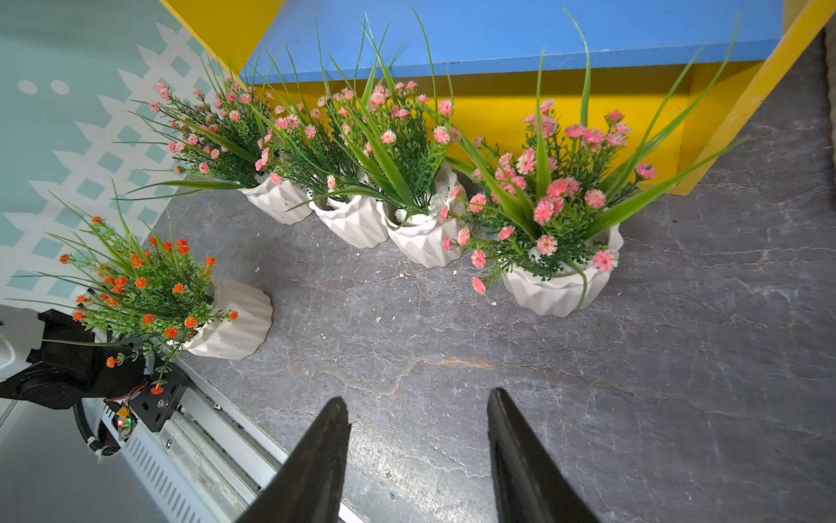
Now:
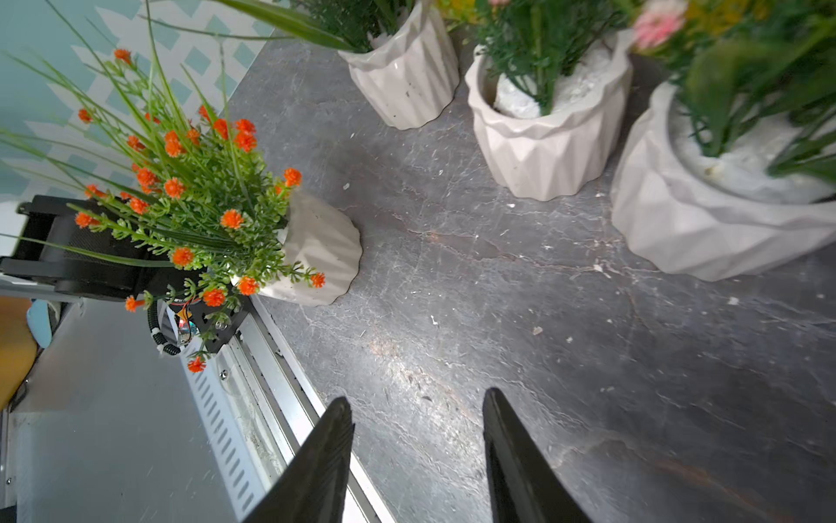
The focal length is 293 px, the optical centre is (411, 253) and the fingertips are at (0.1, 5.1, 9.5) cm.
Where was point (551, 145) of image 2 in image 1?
[352, 219]
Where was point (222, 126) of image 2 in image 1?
[168, 245]
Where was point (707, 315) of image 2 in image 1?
[447, 282]
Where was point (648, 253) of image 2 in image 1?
[415, 260]
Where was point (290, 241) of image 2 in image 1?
[215, 307]
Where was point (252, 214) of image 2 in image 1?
[189, 287]
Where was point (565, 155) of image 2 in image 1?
[361, 222]
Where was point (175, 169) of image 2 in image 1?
[138, 274]
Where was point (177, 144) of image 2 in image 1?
[140, 260]
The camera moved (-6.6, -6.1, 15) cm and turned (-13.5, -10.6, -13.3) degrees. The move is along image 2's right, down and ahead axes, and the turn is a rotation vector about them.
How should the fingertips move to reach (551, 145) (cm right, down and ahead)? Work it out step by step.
In image 1: (352, 219)
Lens distortion: small
Without the rotation = (352, 219) rotated by (13.5, 10.6, 13.3) degrees = (423, 140)
Shift in x = 423 - 551 = -128 px
Pixels from centre = 423 - 411 = 12 px
Depth = (focal length * move right - pixels from centre * move ahead) / shift = (293 * (-6.6) - 12 * 15) / (-128) = (-1933.8 - 180) / (-128) = -2113.8 / (-128) = 16.5 cm
Right of the camera: about 7.9 cm
Down from the camera: about -5.7 cm
From the fingertips = (right, down, depth) - fingertips = (7.9, -5.7, 16.5) - (0.1, 5.1, 9.5) = (7.8, -10.8, 7.0) cm
If I closed now, would that point be between the fingertips? no
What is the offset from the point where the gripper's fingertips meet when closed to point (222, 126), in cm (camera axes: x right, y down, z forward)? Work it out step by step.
In image 1: (168, 245)
Lens distortion: small
Without the rotation = (168, 245) rotated by (13.5, 10.6, 13.3) degrees = (253, 133)
Shift in x = 253 - 222 = 31 px
Pixels from centre = 253 - 411 = -158 px
Depth = (focal length * move right - pixels from centre * move ahead) / shift = (293 * (-6.6) - (-158) * 15) / 31 = (-1933.8 - (-2370)) / 31 = 436.2 / 31 = 14.1 cm
Right of the camera: about -9.1 cm
Down from the camera: about -5.7 cm
From the fingertips = (right, down, depth) - fingertips = (-9.1, -5.7, 14.1) - (0.1, 5.1, 9.5) = (-9.2, -10.8, 4.6) cm
If I closed now, would that point be between the fingertips? no
